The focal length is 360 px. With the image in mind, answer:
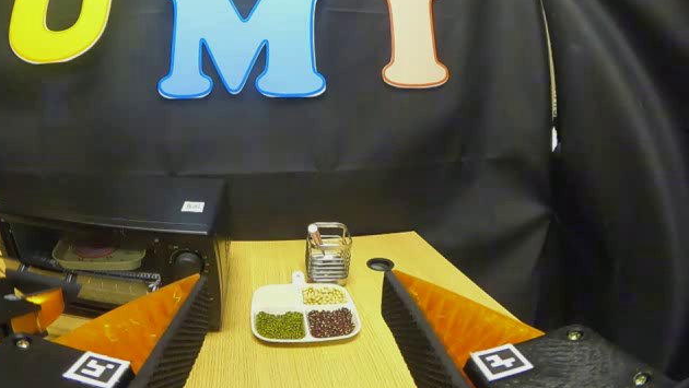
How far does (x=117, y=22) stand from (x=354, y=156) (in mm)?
618

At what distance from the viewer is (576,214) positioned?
0.81 meters

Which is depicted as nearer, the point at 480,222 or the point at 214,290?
the point at 214,290

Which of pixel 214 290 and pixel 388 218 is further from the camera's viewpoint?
pixel 388 218

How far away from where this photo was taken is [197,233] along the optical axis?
1.277ft

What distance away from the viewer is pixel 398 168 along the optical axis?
793mm

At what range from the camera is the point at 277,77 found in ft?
2.15

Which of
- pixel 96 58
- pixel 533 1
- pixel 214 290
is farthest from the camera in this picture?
pixel 533 1

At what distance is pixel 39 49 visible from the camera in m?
0.50

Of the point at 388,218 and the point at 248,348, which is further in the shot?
the point at 388,218

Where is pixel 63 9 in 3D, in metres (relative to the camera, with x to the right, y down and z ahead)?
(-0.617, -0.442, 0.487)

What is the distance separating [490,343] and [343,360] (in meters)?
0.38

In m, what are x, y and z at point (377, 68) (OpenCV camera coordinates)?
(0.078, -0.301, 0.710)

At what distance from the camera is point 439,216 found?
2.817 feet

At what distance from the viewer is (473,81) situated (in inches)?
30.93

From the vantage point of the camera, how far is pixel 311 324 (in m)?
0.47

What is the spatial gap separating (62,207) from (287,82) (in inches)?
19.45

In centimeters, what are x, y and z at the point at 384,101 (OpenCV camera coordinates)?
(9.0, -22.4, 73.4)

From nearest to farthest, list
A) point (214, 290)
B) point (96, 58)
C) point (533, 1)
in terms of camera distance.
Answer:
point (214, 290) < point (96, 58) < point (533, 1)

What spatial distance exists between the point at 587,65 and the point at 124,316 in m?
1.00

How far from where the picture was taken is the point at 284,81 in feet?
2.18

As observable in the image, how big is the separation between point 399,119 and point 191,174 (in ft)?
1.53

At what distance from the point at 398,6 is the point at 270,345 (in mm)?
784
